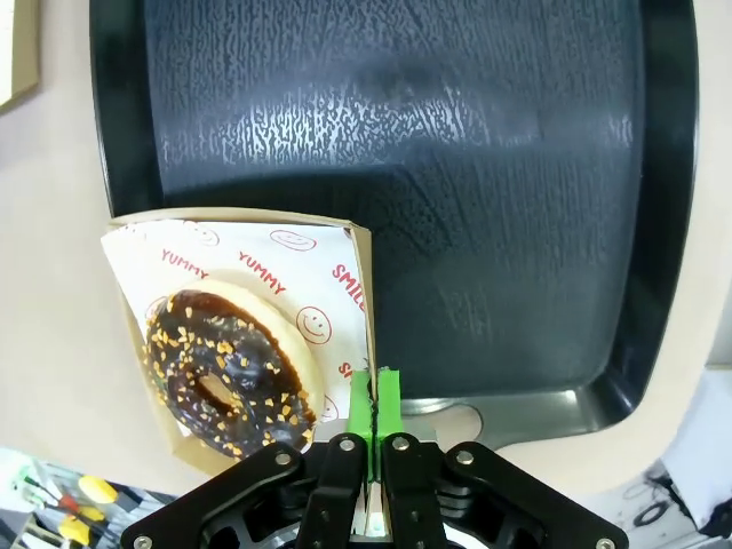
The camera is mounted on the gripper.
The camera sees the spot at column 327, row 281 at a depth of 14 cm.
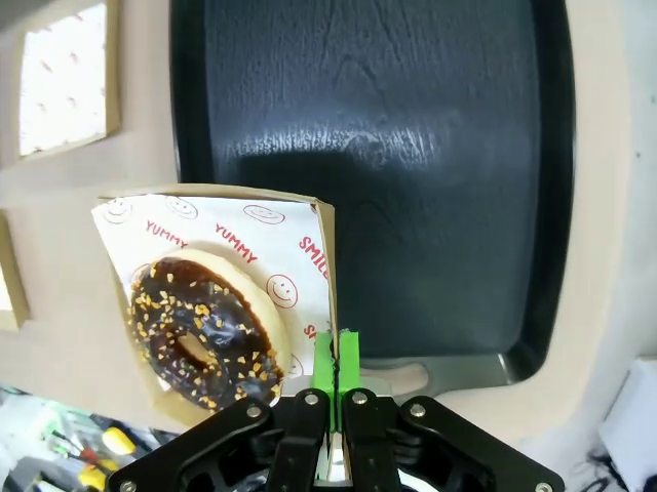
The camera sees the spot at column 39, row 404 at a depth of 59 cm.
